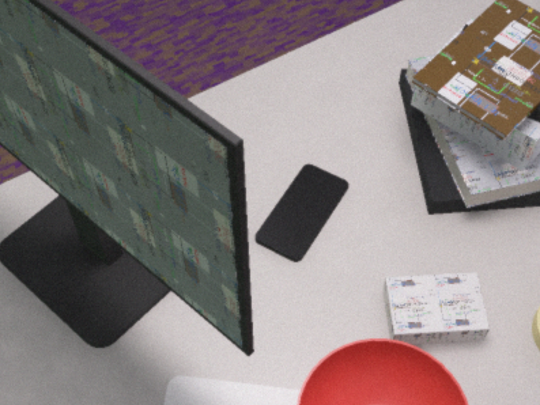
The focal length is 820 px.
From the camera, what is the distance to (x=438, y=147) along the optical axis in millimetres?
1147

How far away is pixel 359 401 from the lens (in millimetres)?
968

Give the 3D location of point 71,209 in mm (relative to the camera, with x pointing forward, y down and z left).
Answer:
(1016, 9, 246)

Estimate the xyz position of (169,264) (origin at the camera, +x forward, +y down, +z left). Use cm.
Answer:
(83.9, 6.4, 10.3)

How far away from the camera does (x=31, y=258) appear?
1.075m

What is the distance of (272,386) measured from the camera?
98.6cm

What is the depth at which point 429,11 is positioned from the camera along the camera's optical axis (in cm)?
134.3

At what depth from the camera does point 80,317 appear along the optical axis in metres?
1.028

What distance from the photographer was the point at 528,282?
1065 millimetres

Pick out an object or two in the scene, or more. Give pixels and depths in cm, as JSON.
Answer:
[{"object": "phone", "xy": [301, 212], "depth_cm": 111.6}, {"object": "book", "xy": [503, 65], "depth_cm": 105.6}]

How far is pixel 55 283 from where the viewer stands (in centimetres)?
105.5
